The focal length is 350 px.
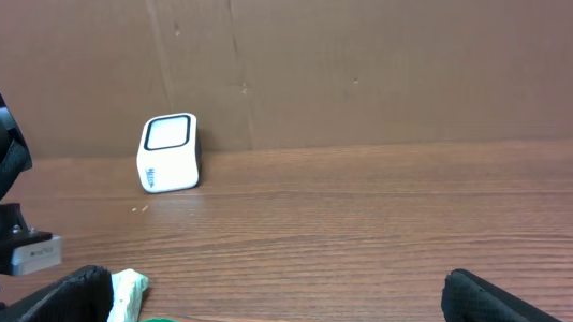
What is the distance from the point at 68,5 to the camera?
59.1 cm

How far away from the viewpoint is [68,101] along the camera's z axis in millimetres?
675

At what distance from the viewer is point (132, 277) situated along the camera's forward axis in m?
0.337

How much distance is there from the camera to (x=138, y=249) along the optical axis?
0.417 meters

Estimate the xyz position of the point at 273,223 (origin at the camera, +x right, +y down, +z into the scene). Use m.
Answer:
(-0.017, 0.079, 0.437)

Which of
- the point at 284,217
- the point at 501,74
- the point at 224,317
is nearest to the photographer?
the point at 224,317

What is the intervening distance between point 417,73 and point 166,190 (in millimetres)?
439

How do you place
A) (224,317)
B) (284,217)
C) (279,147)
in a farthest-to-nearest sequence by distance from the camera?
(279,147) > (284,217) > (224,317)

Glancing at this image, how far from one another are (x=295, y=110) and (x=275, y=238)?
27.5 cm

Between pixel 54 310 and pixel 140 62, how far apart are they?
2.045ft

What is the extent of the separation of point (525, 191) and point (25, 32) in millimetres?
853

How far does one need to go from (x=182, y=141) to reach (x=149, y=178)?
0.077 m

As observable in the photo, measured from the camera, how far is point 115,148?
27.84 inches

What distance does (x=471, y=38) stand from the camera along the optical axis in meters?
0.526

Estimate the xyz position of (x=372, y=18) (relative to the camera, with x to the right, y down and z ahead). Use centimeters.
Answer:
(13.2, -21.8, 53.3)

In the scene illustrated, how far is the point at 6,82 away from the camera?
676 mm

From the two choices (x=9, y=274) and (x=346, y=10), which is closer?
(x=9, y=274)

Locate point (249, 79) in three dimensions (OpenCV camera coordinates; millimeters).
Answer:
(-65, -141, 603)

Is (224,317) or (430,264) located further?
(430,264)

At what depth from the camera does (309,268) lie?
1.184ft

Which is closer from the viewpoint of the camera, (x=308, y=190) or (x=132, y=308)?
(x=132, y=308)

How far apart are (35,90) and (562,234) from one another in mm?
874

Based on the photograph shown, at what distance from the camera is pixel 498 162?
517 millimetres
